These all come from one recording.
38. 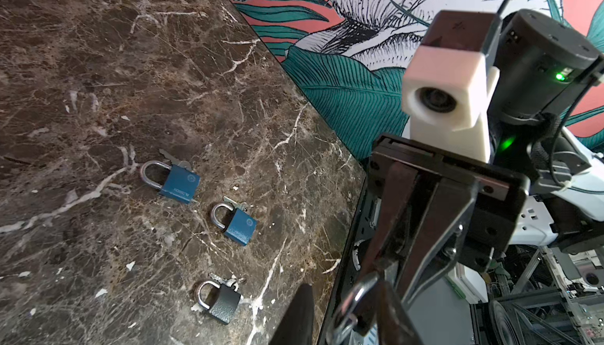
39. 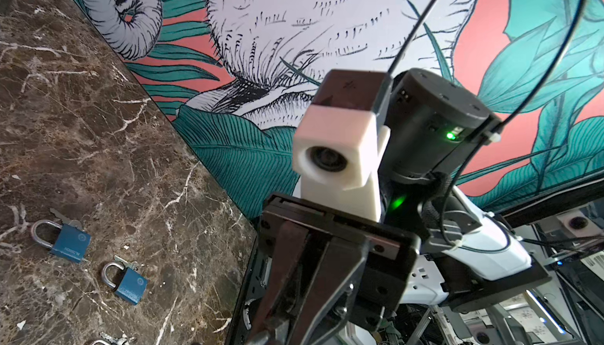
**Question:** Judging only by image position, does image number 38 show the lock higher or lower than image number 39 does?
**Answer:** higher

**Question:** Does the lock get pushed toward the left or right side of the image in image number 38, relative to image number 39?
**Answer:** right

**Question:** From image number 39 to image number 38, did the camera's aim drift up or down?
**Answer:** down

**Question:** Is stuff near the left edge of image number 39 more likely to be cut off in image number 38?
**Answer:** no

